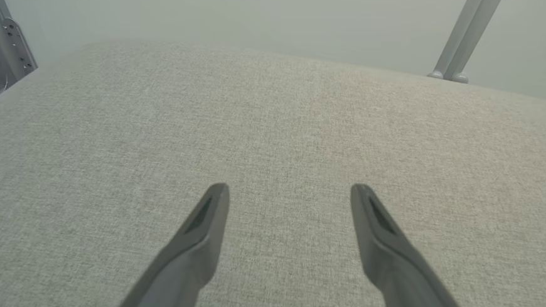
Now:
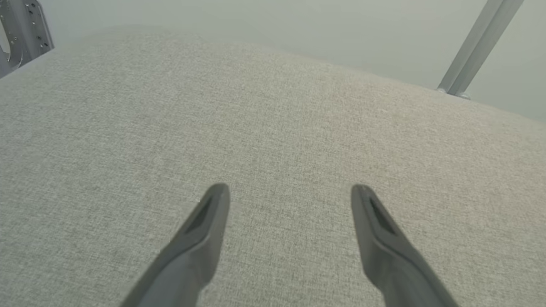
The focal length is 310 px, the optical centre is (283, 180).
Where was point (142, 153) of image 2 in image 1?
[120, 185]
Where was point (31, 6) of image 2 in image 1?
[9, 28]
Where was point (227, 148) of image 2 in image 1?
[211, 169]
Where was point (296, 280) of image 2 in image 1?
out of view
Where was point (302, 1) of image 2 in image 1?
out of view
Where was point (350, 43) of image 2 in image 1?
[339, 33]
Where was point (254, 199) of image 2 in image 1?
[243, 226]
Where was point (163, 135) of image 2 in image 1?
[142, 162]
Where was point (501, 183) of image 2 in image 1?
[509, 177]
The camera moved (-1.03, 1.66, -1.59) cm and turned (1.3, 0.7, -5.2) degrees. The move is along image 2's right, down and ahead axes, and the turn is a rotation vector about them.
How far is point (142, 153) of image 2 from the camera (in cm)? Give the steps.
Match in image 1: (120, 185)
Lens distortion: small
Without the rotation = (120, 185) rotated by (-1.3, -0.7, 5.2) degrees = (115, 177)
Disparity in x = 115 - 142 = -27 px
Pixels from centre = 115 - 283 = -168 px
Depth = (focal length * move right - pixels from centre * move ahead) / disparity = (310 * (-1.03) - (-168) * (-1.59)) / (-27) = (-319.3 - 267.12) / (-27) = -586.42 / (-27) = 21.7 cm
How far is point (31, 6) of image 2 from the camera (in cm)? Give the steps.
Match in image 1: (9, 28)
Lens distortion: too large to triangulate
Estimated depth: about 62.8 cm
